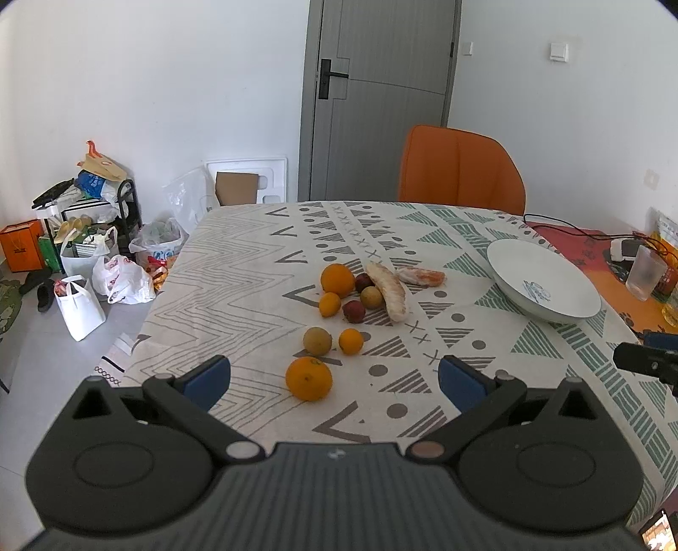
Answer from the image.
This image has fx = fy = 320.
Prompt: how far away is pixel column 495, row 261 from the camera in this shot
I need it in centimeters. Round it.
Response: 43 centimeters

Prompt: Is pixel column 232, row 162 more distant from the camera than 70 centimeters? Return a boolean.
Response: true

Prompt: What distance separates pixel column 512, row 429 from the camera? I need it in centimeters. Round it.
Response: 6 centimeters

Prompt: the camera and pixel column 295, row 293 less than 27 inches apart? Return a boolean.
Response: true

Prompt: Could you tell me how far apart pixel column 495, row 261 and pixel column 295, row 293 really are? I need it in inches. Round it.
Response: 12 inches

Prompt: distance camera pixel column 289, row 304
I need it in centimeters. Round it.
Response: 35 centimeters

